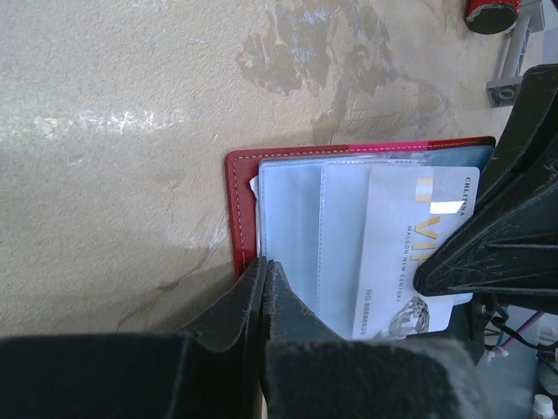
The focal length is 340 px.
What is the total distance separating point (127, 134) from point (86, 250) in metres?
0.04

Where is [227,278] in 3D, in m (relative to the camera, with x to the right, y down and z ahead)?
(-0.024, 0.028, 0.144)

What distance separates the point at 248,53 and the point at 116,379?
0.456 ft

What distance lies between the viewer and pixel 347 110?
0.19m

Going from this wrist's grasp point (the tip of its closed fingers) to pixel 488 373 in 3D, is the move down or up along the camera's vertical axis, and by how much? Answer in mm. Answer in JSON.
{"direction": "down", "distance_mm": 170}

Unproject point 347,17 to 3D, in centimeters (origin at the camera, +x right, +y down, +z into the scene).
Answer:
(3.5, -10.8, 18.6)

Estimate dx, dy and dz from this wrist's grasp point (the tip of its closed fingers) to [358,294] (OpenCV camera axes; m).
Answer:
(0.044, 0.015, 0.014)

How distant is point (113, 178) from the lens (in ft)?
0.36

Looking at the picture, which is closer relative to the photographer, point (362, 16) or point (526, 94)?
point (526, 94)

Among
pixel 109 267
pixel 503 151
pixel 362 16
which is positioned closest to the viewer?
pixel 109 267

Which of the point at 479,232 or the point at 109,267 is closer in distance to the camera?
the point at 109,267

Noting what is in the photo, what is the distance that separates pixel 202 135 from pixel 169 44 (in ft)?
0.11

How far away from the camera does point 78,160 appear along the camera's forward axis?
102mm

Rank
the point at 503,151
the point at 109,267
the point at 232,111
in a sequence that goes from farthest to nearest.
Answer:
the point at 503,151
the point at 232,111
the point at 109,267

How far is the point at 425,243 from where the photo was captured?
157 millimetres

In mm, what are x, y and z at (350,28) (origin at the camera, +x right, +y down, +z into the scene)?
(37, -103, 188)

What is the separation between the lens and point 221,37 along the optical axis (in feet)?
0.44

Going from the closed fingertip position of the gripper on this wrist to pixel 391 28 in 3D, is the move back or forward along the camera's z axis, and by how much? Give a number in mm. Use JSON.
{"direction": "forward", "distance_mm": 69}

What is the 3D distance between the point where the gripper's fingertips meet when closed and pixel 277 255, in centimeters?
0.9

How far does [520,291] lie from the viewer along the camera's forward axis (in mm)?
155

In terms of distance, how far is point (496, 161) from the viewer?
162 mm

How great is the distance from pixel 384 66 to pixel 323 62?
2.42 inches

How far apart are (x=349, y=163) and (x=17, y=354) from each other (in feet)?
0.44

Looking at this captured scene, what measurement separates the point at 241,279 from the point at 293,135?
0.08m

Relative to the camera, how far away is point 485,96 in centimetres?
35.3

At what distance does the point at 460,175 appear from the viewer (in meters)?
0.15

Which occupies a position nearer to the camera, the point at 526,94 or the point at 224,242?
the point at 224,242
